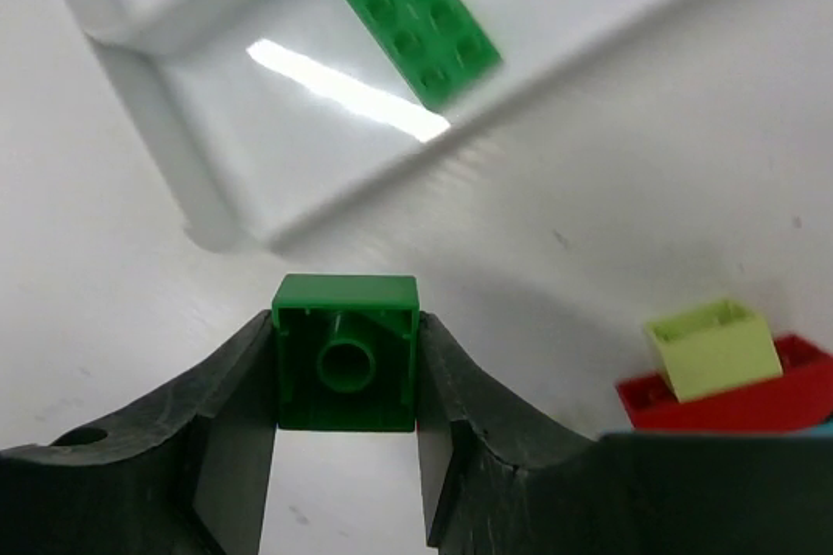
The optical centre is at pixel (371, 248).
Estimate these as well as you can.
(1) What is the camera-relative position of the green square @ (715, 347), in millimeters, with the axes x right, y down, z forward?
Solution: (107, 31, 188)
